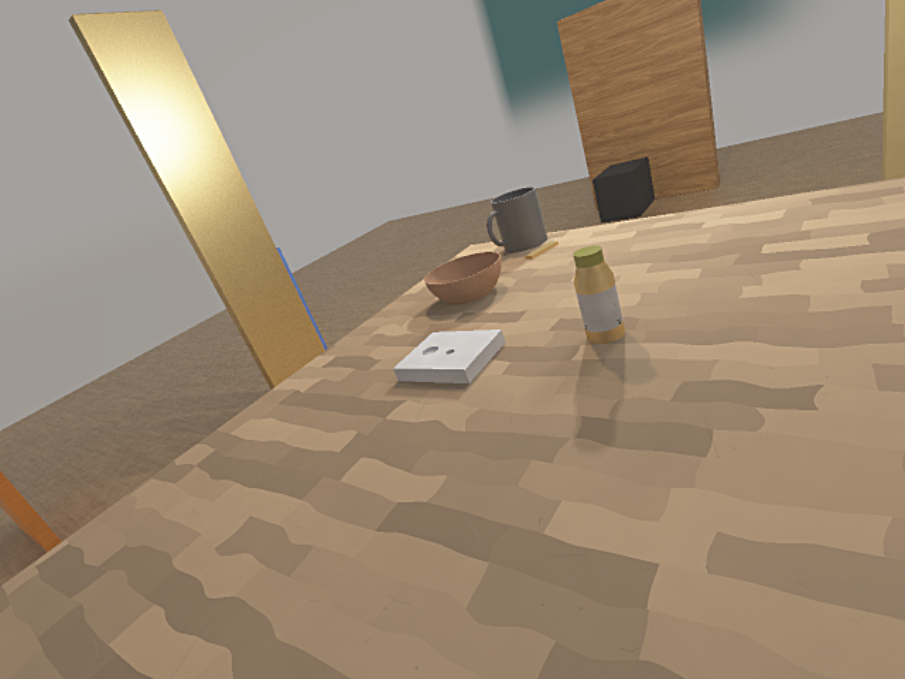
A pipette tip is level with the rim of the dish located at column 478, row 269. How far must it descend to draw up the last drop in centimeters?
4.0 centimetres
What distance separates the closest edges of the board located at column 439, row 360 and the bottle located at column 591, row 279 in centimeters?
10.4 centimetres
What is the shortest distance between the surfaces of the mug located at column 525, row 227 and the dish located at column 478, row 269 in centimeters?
9.3 centimetres
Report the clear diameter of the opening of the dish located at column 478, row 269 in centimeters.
12.9 centimetres
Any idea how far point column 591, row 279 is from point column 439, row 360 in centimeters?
20.1 centimetres
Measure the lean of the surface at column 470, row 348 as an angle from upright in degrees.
90°
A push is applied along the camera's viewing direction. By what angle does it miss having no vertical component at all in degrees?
23°
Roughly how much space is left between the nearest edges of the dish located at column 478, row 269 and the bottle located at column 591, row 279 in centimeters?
23.1 centimetres
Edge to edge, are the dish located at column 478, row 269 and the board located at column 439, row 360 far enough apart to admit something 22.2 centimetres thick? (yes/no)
no
